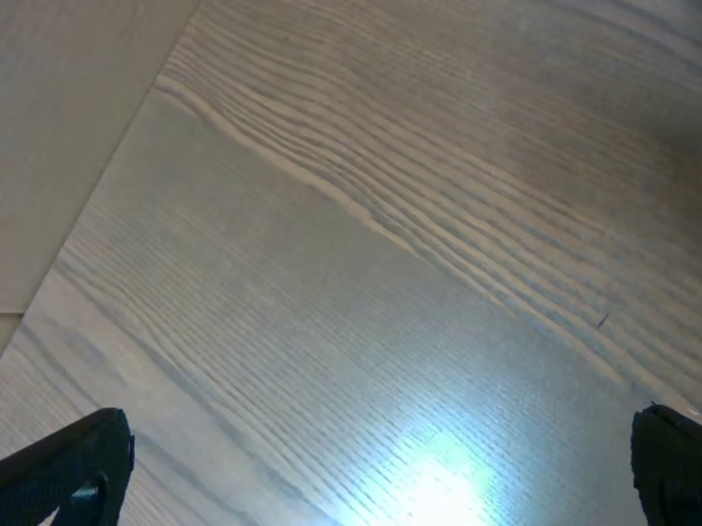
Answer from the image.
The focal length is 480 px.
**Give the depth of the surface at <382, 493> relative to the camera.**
about 32.6 cm

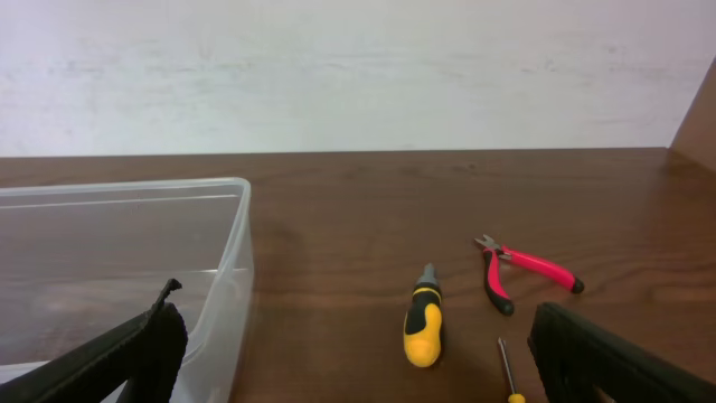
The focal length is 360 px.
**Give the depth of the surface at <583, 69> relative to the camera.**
about 54.8 cm

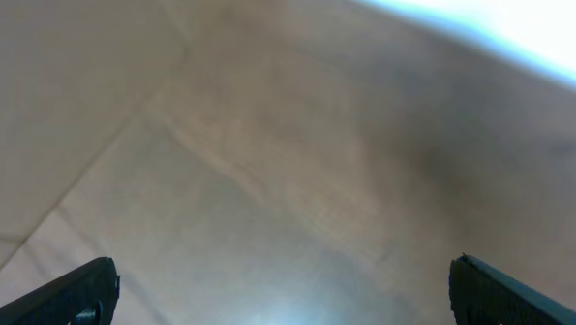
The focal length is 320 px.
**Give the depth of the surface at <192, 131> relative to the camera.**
about 47.1 cm

